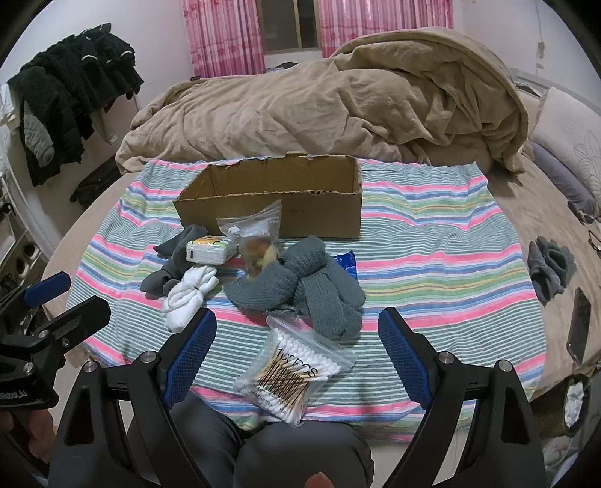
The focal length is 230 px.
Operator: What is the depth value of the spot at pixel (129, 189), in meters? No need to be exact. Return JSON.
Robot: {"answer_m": 0.41}
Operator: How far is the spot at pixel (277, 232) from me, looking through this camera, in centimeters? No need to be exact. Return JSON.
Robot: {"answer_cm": 26}
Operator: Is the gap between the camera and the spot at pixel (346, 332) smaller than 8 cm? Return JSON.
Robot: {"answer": false}
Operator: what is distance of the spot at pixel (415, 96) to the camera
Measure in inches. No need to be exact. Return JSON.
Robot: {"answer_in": 14}
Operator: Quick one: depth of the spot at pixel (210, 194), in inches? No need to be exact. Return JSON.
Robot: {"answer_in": 15}
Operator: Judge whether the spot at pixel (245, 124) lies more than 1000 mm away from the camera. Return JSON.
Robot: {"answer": false}
